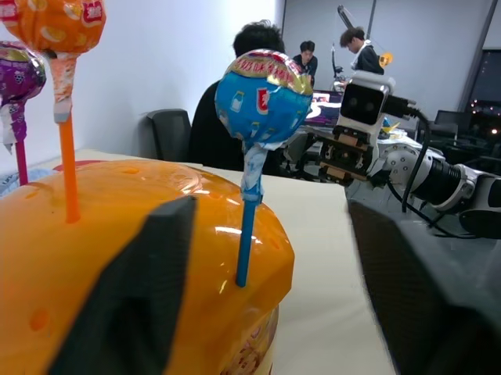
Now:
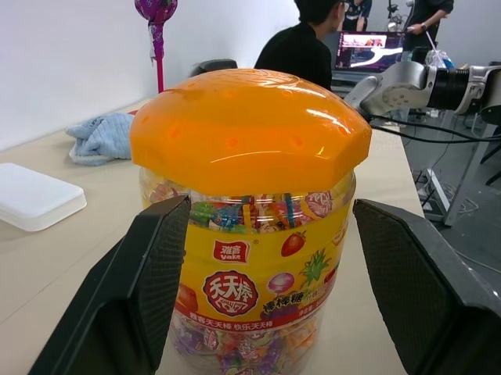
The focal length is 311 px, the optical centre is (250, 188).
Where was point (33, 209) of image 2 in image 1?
out of view
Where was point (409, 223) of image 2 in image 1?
on the gripper
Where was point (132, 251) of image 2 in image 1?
on the gripper
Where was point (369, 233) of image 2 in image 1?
on the gripper
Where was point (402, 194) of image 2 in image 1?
[342, 258]
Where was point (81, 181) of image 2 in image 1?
out of view
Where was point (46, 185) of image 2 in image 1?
out of view
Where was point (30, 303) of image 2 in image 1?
out of view
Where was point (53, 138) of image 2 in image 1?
out of view
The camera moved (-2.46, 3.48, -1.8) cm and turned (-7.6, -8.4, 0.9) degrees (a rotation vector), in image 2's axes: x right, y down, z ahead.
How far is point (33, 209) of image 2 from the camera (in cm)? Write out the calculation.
In image 1: out of view, so can't triangulate
Estimated depth ≈ 36.7 cm
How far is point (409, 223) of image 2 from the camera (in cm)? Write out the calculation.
In image 1: it moves with the camera, so can't triangulate
Estimated depth ≈ 7.6 cm
